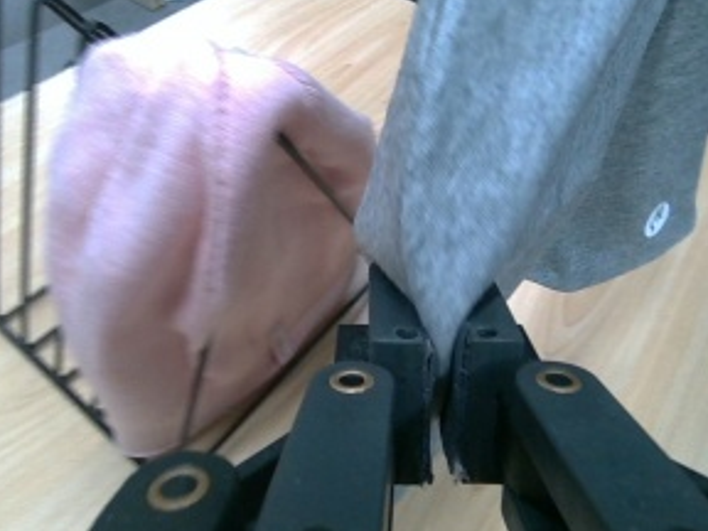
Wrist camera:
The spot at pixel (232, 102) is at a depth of 0.170 meters.
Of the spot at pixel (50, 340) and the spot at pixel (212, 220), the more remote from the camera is the spot at pixel (50, 340).
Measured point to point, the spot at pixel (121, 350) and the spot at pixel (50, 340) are 0.153 meters apart.
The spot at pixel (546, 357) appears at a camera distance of 0.333 meters.
